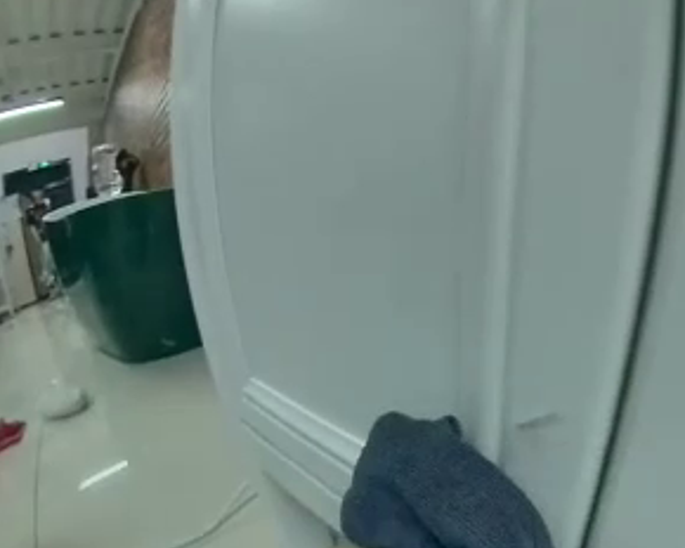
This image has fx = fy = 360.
Estimate the real-world distance between the cloth located at (442, 497) and the spot at (556, 53). [cm] Number only.
13.2

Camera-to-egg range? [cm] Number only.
no egg in this image

